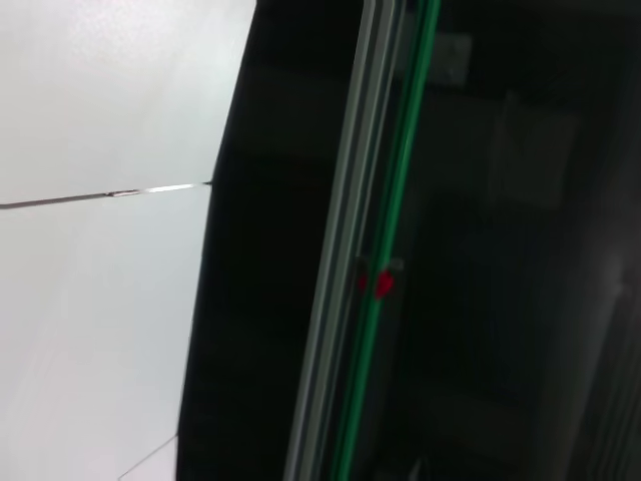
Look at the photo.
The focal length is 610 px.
1. Which lies at the greater depth: the point at (133, 129) or the point at (637, 256)?
a. the point at (133, 129)
b. the point at (637, 256)
b. the point at (637, 256)
2. distance from camera to the point at (537, 185)?
a. 6.3 ft
b. 21.0 ft
c. 11.5 ft
a. 6.3 ft
3. How far off is the point at (398, 453) from whoever took this picture?
a. 12.0 ft
b. 7.5 ft
b. 7.5 ft
4. From where this photo was taken, how far away is the point at (510, 205)?
a. 6.4 ft
b. 3.9 ft
a. 6.4 ft
5. Could you estimate how far the point at (299, 303) is from the camera?
a. 7.2 ft
b. 5.0 ft
a. 7.2 ft
